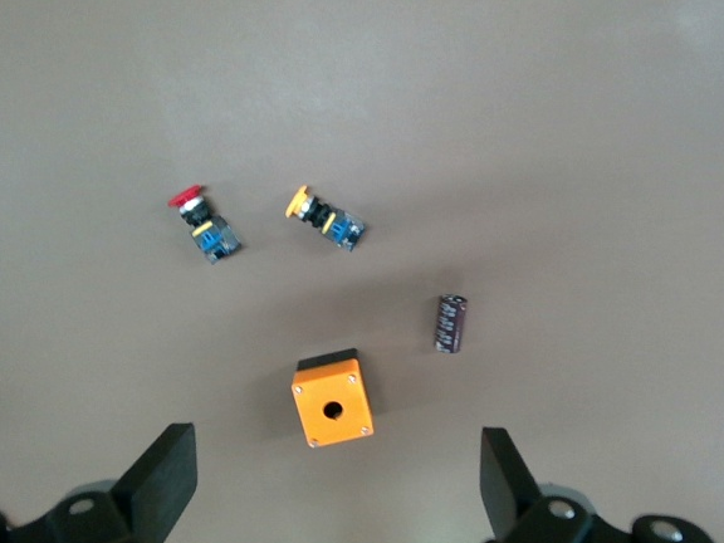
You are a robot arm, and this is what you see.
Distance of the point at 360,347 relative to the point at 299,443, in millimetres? 147mm
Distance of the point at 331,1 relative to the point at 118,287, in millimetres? 381mm
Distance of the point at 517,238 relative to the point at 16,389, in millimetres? 606mm
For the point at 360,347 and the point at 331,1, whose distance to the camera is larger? the point at 360,347
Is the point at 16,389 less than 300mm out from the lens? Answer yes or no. no
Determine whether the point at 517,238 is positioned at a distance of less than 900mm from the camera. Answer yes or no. yes
